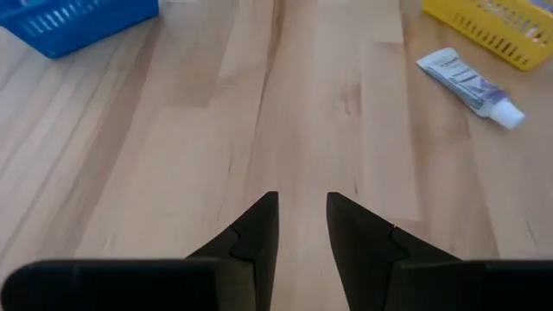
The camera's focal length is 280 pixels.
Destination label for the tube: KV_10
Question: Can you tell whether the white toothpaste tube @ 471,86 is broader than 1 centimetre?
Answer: Yes

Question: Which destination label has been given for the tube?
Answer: The destination label given for the tube is KV_10.

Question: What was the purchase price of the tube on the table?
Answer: Cannot be determined from the photo.

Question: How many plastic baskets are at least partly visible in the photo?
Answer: There are two plastic baskets partly visible.

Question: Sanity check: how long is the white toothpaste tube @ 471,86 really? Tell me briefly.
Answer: Probably 10.0 centimetres.

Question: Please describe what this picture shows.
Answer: The picture shows a wooden surface with a small white tube, parts of a blue basket and a yellow basket near the top corners, and two black gripper fingers at the bottom.

